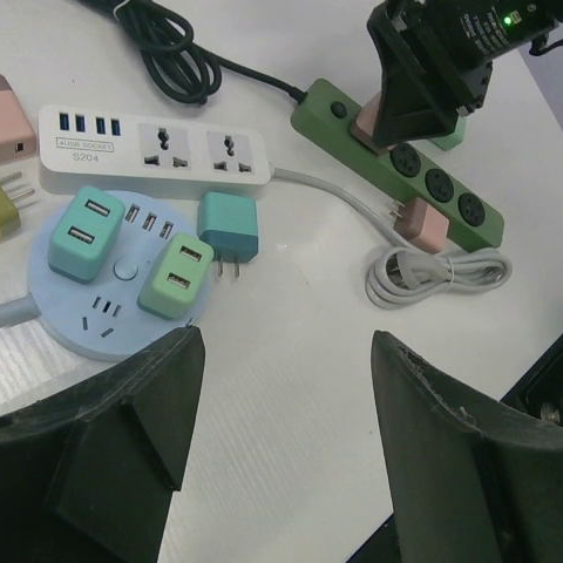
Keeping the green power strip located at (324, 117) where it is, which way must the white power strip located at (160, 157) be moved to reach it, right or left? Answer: right
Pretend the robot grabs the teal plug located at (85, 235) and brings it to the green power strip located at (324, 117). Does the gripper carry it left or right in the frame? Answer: right
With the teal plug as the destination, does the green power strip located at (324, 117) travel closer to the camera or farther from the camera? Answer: closer
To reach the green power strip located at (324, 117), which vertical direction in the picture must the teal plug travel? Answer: up
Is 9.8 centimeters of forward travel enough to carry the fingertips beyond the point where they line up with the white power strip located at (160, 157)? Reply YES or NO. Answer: NO
